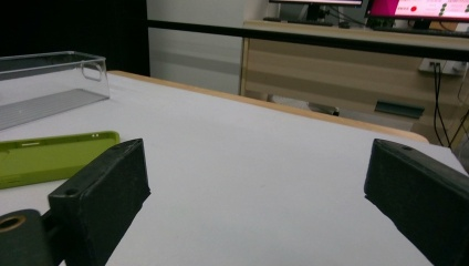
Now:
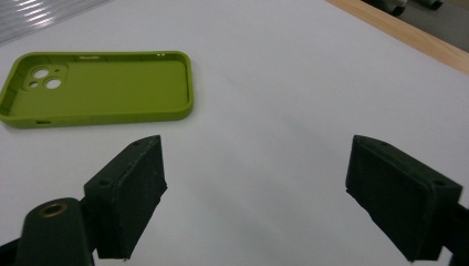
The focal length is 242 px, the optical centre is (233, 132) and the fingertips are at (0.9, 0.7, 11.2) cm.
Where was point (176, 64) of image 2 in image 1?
[108, 140]
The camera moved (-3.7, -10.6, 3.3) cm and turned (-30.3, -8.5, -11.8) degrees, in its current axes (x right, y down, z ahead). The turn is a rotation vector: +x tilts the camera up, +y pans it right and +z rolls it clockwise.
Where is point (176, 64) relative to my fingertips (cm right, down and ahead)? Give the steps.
Same point in image 1: (108, 140)
Lens distortion: small
Corrected for the turn = (108, 140) rotated by (30.3, 8.5, 11.8) degrees = (150, -20)
Parallax in y = -20 − 64 = -84 px
Pixels from centre = -20 − 132 = -152 px
Depth = (focal length × move down − pixels from centre × move ahead) / parallax = (242 × (-10.6) − (-152) × 3.3) / (-84) = (-2565.2 − (-501.6)) / (-84) = -2063.6 / (-84) = 24.6 cm
Right of the camera = (x − centre x) × depth / focal length = (176 − 233) × 24.6 / 242 = -5.8 cm
Down from the camera = (y − centre y) × depth / focal length = (64 − 132) × 24.6 / 242 = -6.9 cm
From the fingertips = (right, down, depth) − fingertips = (-5.8, -6.9, 24.6) − (0.9, 0.7, 11.2) = (-6.7, -7.6, 13.4) cm
Between the fingers? no
